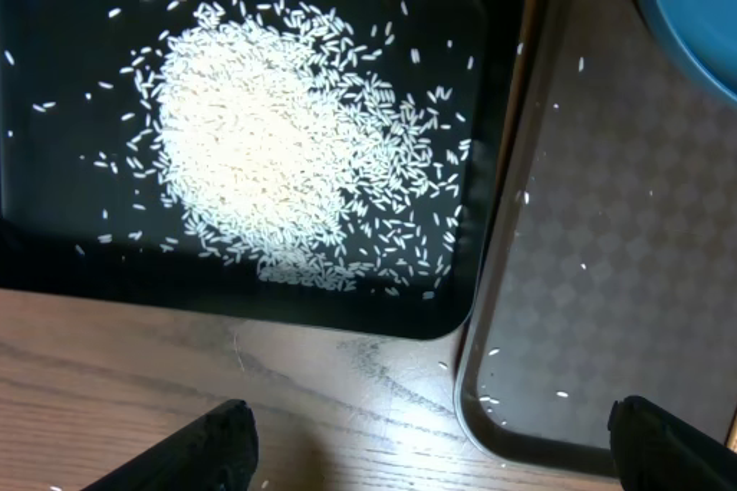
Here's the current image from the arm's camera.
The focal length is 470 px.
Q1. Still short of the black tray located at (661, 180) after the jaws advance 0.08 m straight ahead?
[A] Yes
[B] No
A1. A

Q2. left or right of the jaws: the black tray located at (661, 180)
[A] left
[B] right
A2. B

